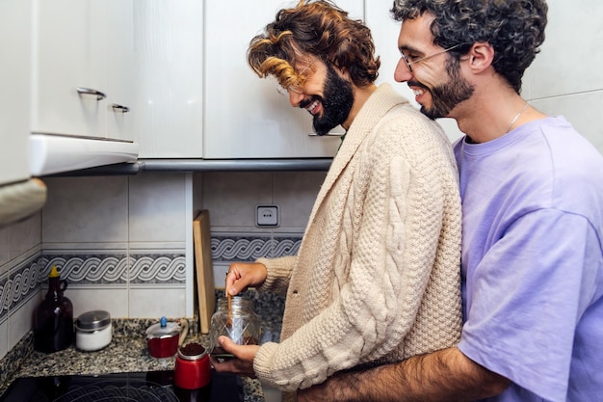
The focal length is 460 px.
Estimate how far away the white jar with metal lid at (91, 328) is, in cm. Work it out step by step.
Endpoints: (93, 310), (93, 351)
Actual size ~ 12.1 cm
Apparent size = 351 - 310 = 41 px
Depth = focal length * actual size / apparent size = 460 * 12.1 / 41 = 135.8 cm
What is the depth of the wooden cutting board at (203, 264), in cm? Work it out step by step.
Endpoints: (199, 211), (208, 332)
Actual size ~ 38.3 cm
Apparent size = sqrt((208 - 199)**2 + (332 - 211)**2) = 121 px
Depth = focal length * actual size / apparent size = 460 * 38.3 / 121 = 145.6 cm
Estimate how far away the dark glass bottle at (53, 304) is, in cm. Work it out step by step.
Endpoints: (53, 266), (53, 352)
Actual size ~ 24.8 cm
Apparent size = 352 - 266 = 86 px
Depth = focal length * actual size / apparent size = 460 * 24.8 / 86 = 132.7 cm
